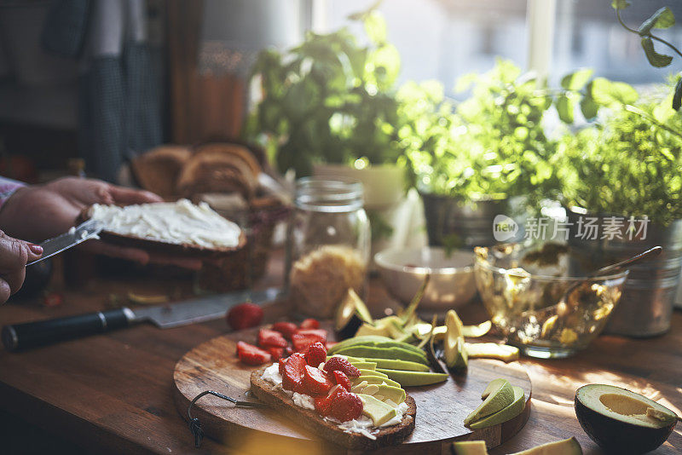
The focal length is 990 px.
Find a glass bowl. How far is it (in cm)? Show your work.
Pixel: (544, 297)
Opposite edges: (474, 270), (605, 323)
Span in the image = √((605 - 474)² + (323 - 270)²) = 141 px
Physical span ≈ 15.2 cm
Distance = focal length · physical span / span in the image = 990 · 15.2 / 141 = 106.7 cm
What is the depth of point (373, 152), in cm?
133.9
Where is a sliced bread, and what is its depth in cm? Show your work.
Pixel: (327, 425)
Opposite edges: (254, 394), (404, 439)
Span in the image = √((404 - 254)² + (439 - 394)²) = 157 px
Physical span ≈ 13.7 cm
Distance = focal length · physical span / span in the image = 990 · 13.7 / 157 = 86.4 cm
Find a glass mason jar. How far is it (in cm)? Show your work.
Pixel: (326, 245)
Opposite edges: (319, 317), (334, 179)
Span in the image = √((334 - 319)² + (317 - 179)²) = 139 px
Physical span ≈ 17.1 cm
Distance = focal length · physical span / span in the image = 990 · 17.1 / 139 = 121.8 cm
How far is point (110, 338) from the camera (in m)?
1.12
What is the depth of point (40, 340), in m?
1.07
